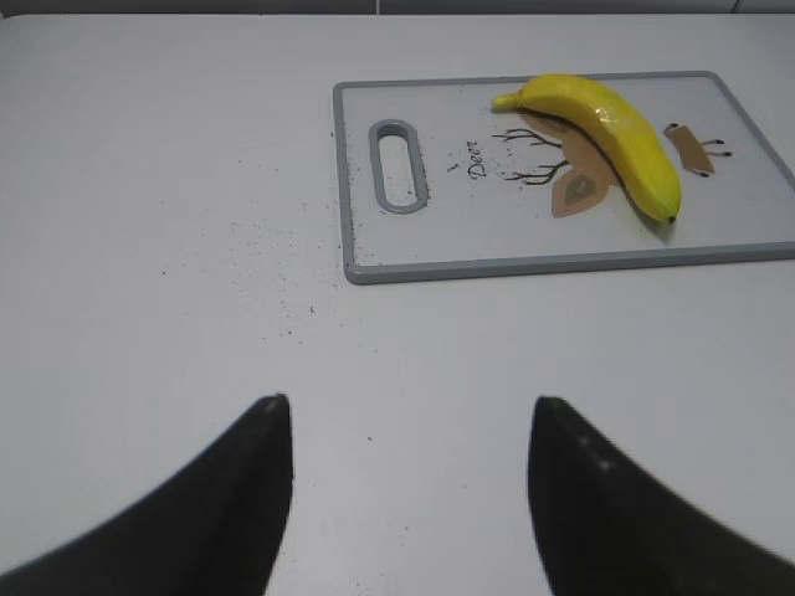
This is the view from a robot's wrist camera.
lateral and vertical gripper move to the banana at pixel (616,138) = Right by 15.9 centimetres / up by 1.1 centimetres.
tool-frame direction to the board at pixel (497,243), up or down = Down.
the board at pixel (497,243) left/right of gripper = Right.
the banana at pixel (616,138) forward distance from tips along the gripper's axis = 37.3 centimetres.
